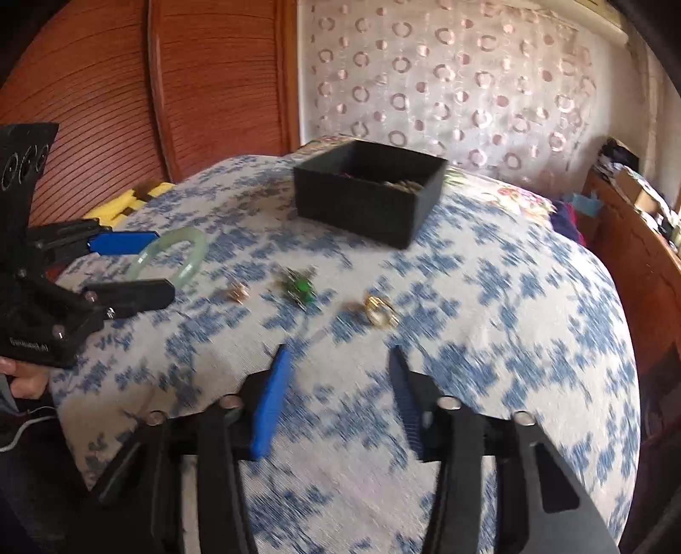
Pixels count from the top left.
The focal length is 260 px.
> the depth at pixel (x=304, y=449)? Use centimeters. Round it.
12
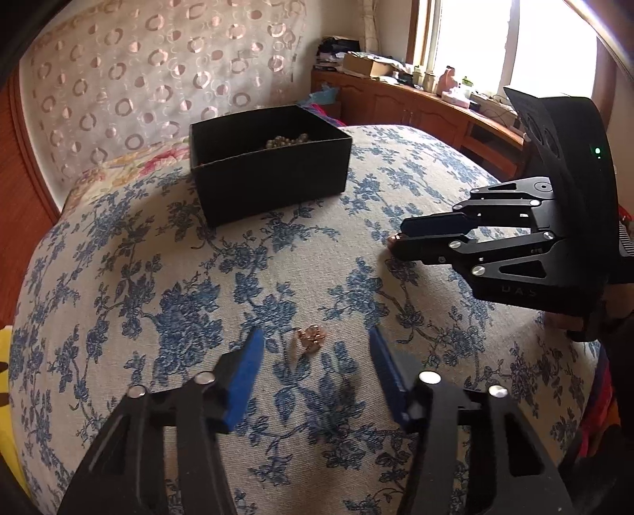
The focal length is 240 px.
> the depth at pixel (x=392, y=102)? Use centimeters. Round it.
125
